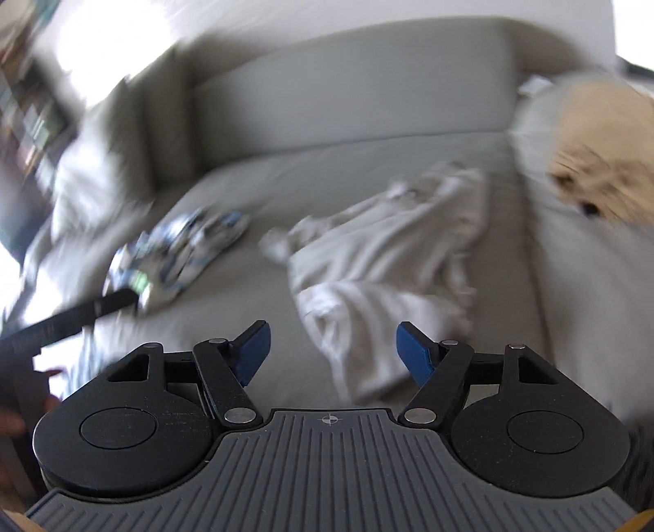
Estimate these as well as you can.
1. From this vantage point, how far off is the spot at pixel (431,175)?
About 50.1 cm
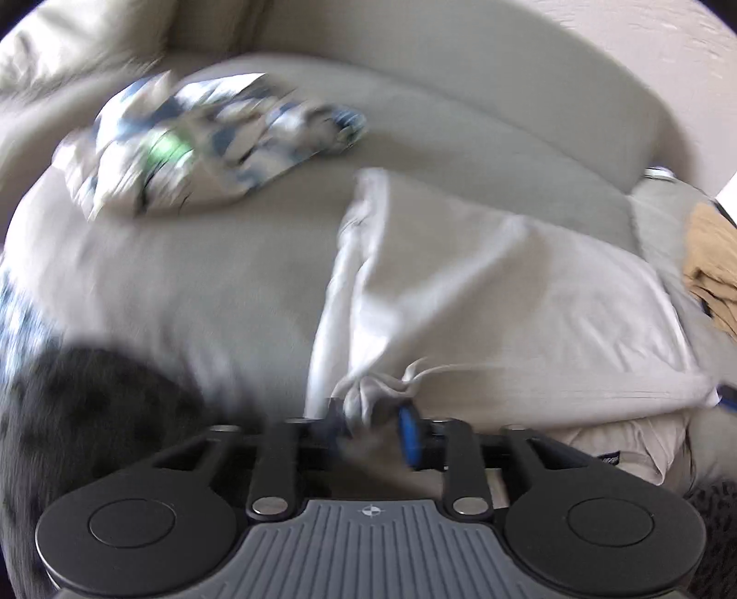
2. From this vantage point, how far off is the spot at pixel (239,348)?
About 19.4 cm
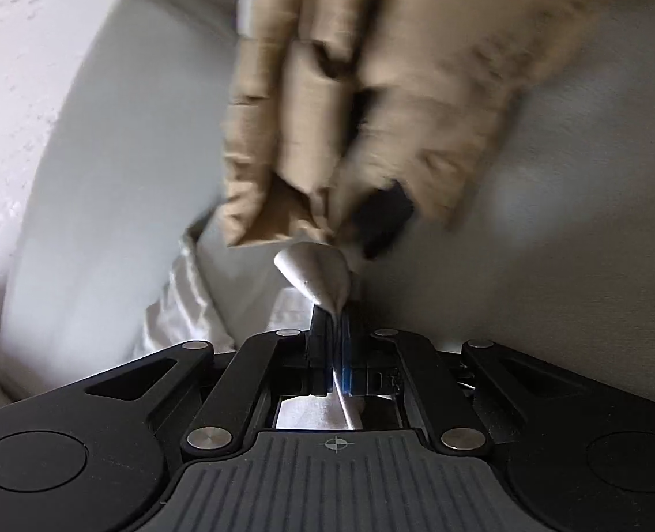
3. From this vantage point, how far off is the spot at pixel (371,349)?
About 10.3 cm
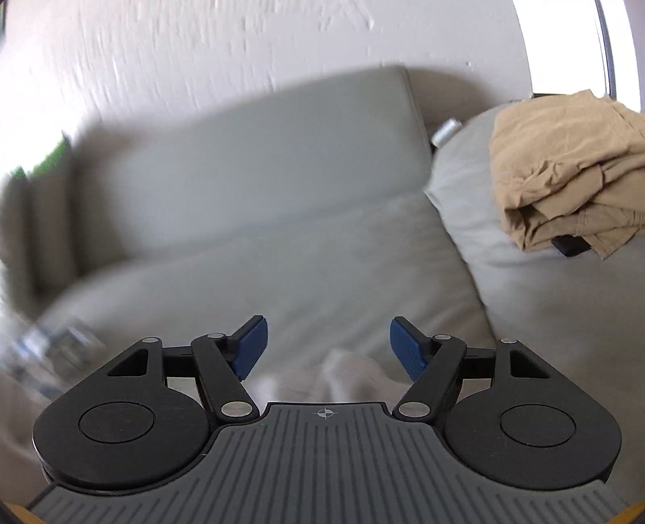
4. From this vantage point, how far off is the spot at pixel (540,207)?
About 21.6 cm
